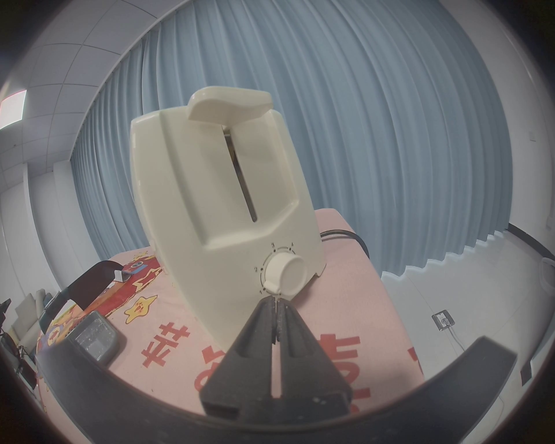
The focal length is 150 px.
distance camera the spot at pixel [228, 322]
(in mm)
79 mm

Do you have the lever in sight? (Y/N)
Y

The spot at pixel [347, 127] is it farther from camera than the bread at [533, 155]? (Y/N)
I don't see the bread anywhere in the frame.

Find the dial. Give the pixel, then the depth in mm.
[284, 272], 87 mm

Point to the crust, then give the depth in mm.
I don't see the crust anywhere in the frame.

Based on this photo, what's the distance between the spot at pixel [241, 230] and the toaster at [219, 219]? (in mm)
15 mm

